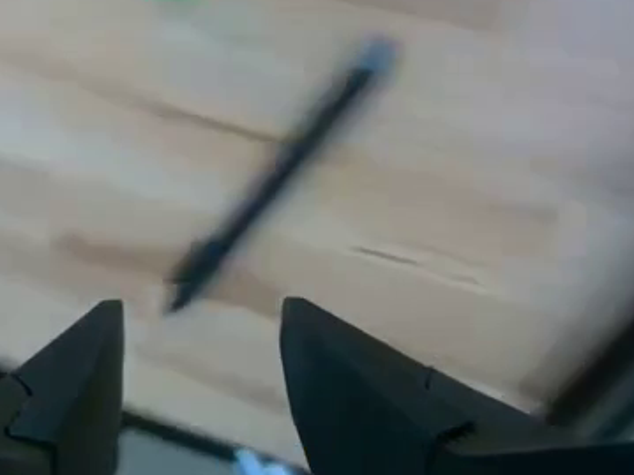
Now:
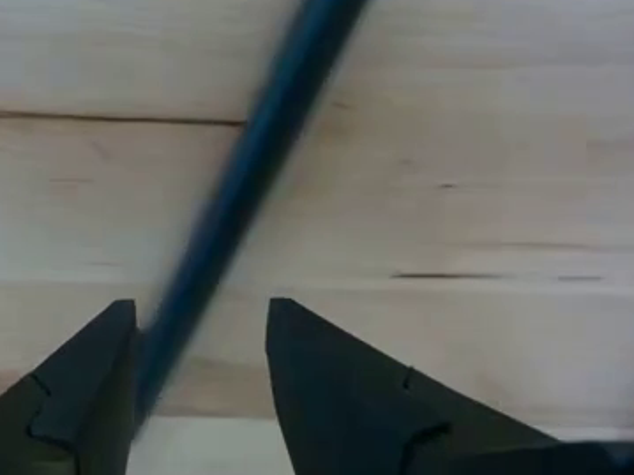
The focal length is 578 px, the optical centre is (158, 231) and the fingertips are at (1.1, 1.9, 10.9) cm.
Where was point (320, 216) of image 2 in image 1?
[317, 203]
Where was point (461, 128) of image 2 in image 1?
[405, 175]
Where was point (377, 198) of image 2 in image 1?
[351, 201]
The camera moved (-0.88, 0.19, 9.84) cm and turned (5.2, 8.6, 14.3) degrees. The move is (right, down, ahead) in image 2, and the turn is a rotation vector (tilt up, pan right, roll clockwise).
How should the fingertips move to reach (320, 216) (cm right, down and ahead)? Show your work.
Match in image 1: (317, 203)
Lens distortion: small
Without the rotation = (317, 203) rotated by (-5.2, -8.6, -14.3) degrees = (222, 228)
Shift in x = 222 − 320 = -98 px
Pixels from centre = 222 − 158 = 64 px
Depth = (focal length × move right − pixels from centre × move ahead) / shift = (578 × (-0.88) − 64 × 9.84) / (-98) = (-508.64 − 629.76) / (-98) = -1138.4 / (-98) = 11.6 cm
Right of the camera = (x − centre x) × depth / focal length = (320 − 158) × 11.6 / 578 = 3.3 cm
Down from the camera = (y − centre y) × depth / focal length = (216 − 231) × 11.6 / 578 = -0.3 cm
From the fingertips = (right, down, depth) − fingertips = (3.3, -0.3, 11.6) − (1.1, 1.9, 10.9) = (2.2, -2.2, 0.7) cm
Between the fingers? maybe
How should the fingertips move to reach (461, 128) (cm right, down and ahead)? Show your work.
Match in image 1: (405, 175)
Lens distortion: small
Without the rotation = (405, 175) rotated by (-5.2, -8.6, -14.3) degrees = (293, 183)
Shift in x = 293 − 461 = -168 px
Pixels from centre = 293 − 158 = 135 px
Depth = (focal length × move right − pixels from centre × move ahead) / shift = (578 × (-0.88) − 135 × 9.84) / (-168) = (-508.64 − 1328.4) / (-168) = -1837.04 / (-168) = 10.9 cm
Right of the camera = (x − centre x) × depth / focal length = (461 − 158) × 10.9 / 578 = 5.7 cm
Down from the camera = (y − centre y) × depth / focal length = (128 − 231) × 10.9 / 578 = -1.9 cm
From the fingertips = (right, down, depth) − fingertips = (5.7, -1.9, 10.9) − (1.1, 1.9, 10.9) = (4.6, -3.8, 0.0) cm
Between the fingers? no
